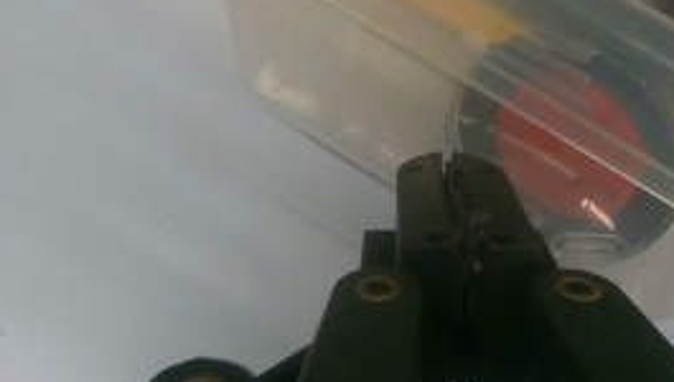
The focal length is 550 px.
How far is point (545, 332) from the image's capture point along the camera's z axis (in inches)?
2.48

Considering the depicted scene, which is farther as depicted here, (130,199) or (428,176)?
(130,199)

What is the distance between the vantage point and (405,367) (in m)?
0.058

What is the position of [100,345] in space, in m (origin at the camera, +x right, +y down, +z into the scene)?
(-0.057, 0.037, 0.141)

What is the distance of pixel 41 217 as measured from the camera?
5.96 inches

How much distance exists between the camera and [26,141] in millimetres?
158

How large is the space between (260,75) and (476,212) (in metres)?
0.108

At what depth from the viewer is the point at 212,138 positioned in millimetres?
163

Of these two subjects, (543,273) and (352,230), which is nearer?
(543,273)

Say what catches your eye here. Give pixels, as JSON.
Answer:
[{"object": "round red-and-black disc", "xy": [565, 146]}]

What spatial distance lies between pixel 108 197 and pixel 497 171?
10.8 cm

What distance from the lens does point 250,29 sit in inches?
6.78

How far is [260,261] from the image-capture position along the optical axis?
0.498 feet

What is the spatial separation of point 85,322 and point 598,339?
12.4cm

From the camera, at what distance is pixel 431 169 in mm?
100

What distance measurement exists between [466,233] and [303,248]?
8.0 centimetres

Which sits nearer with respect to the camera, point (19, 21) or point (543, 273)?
point (543, 273)

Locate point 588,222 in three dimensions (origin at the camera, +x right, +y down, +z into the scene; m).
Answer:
(0.052, 0.007, 0.111)
